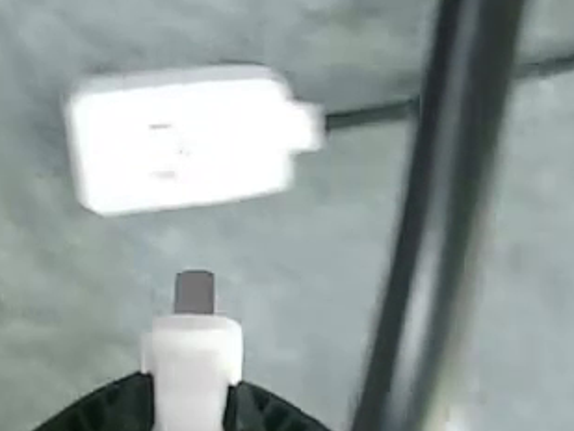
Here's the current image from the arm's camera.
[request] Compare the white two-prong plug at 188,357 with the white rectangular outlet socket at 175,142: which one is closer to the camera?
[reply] Looks like the white two-prong plug.
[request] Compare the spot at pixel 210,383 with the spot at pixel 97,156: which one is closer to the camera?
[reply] Looks like the spot at pixel 210,383.
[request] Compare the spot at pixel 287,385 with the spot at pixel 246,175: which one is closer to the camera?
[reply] Looks like the spot at pixel 246,175.
